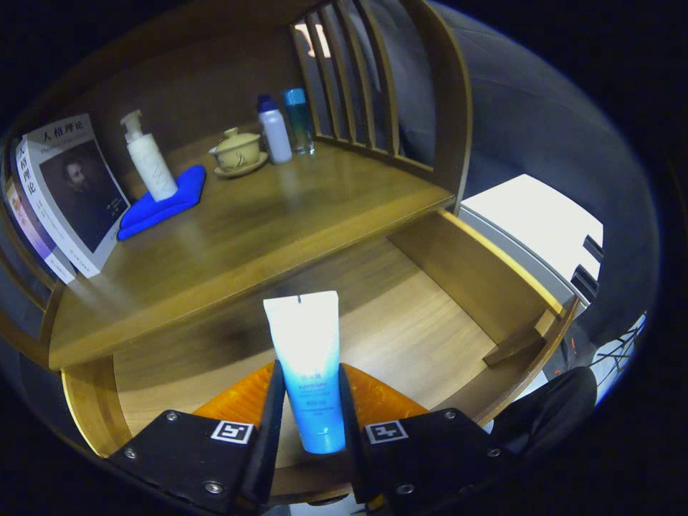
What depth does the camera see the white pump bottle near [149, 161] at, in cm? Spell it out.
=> Twenty-two centimetres.
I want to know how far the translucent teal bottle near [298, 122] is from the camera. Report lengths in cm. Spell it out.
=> Thirty-one centimetres.
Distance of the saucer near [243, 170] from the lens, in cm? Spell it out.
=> Thirty centimetres.
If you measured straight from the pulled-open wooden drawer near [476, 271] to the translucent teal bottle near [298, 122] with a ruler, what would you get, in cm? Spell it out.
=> Thirty-five centimetres.
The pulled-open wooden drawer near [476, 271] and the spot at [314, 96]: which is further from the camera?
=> The spot at [314, 96].
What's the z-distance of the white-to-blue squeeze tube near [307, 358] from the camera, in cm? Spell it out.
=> Twelve centimetres.
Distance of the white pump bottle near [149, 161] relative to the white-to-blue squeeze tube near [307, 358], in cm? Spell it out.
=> Thirty-five centimetres.
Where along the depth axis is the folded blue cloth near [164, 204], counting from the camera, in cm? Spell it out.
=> Twenty-four centimetres.
